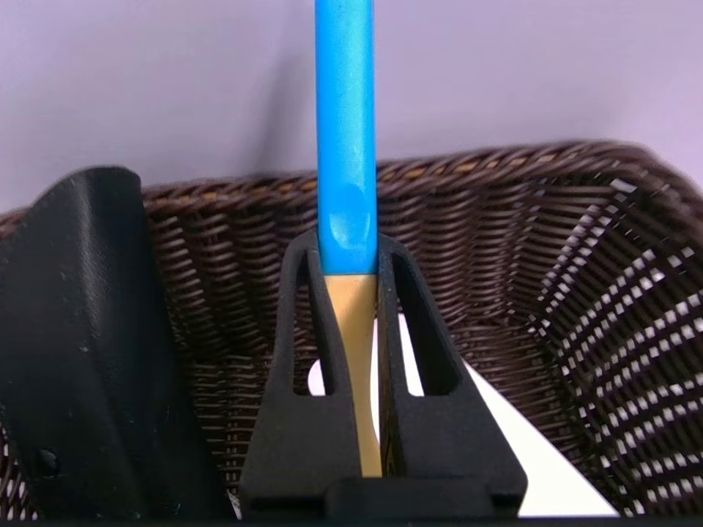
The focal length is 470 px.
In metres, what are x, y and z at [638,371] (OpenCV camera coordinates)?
(0.113, 0.043, 0.198)

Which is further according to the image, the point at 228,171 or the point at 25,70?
the point at 228,171

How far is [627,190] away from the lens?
19.3 centimetres

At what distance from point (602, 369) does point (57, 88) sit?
0.242 m

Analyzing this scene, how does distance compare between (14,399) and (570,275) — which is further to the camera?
(570,275)

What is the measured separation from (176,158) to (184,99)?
1.09 inches

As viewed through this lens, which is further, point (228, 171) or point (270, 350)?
point (270, 350)

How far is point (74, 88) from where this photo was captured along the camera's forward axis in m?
0.150

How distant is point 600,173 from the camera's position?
0.628 feet

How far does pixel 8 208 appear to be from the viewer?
7.40 inches

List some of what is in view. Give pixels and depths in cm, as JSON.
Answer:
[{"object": "spoon", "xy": [345, 132], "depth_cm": 11.1}, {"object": "black case", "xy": [69, 344], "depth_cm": 13.5}]

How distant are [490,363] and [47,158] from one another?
0.220 metres

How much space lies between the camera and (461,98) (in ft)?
0.574

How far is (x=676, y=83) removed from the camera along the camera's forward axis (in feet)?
0.598

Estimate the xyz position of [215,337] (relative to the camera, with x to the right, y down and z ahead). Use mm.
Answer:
(-71, 38, 239)

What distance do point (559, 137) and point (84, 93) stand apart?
7.07 inches

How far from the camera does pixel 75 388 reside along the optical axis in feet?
0.447

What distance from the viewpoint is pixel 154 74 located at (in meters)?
0.150
